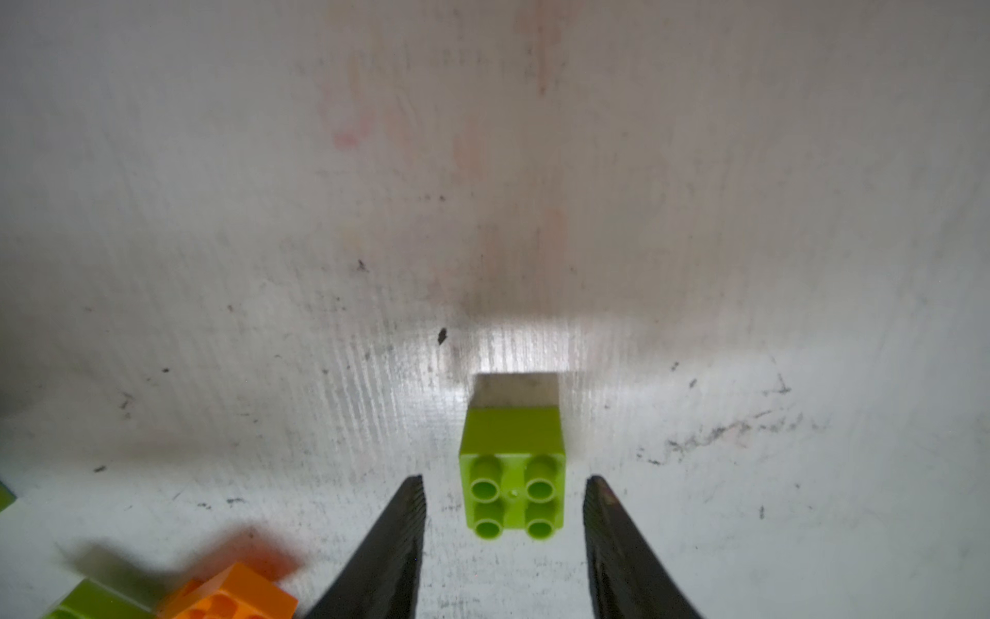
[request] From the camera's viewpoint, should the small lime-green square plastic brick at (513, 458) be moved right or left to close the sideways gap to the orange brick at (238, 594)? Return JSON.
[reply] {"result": "left"}
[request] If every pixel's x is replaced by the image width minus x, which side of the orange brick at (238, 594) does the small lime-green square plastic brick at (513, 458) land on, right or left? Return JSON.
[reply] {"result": "left"}
